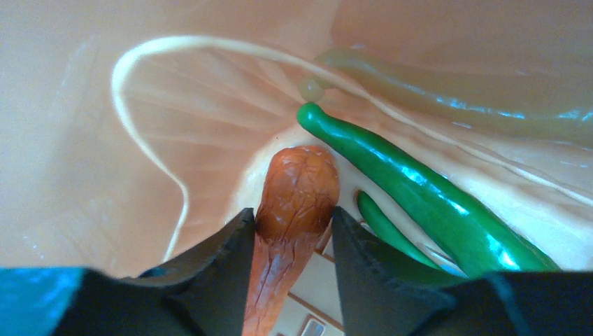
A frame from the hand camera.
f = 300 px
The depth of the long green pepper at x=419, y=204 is 14 cm.
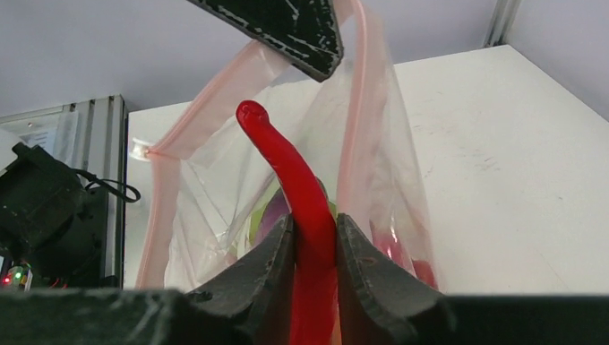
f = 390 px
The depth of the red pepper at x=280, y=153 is 14 cm.
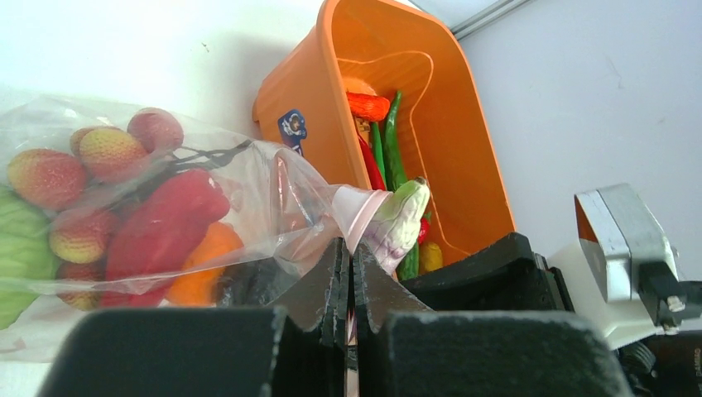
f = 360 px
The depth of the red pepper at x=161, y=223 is 24 cm.
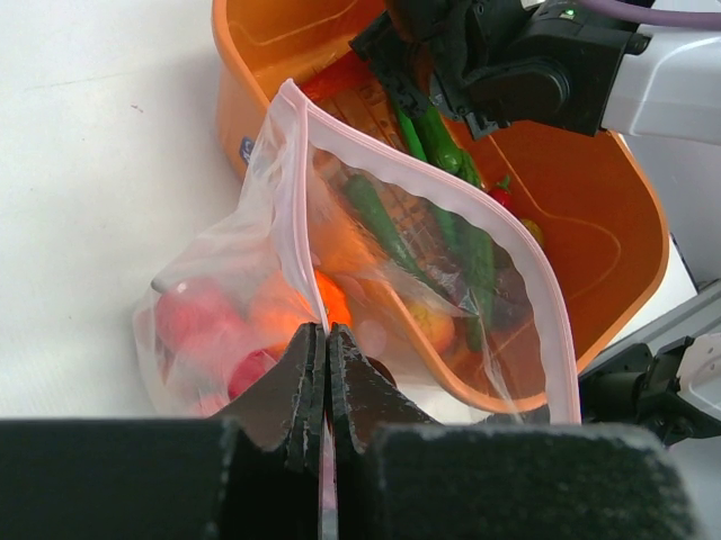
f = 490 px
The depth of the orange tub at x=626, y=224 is 45 cm.
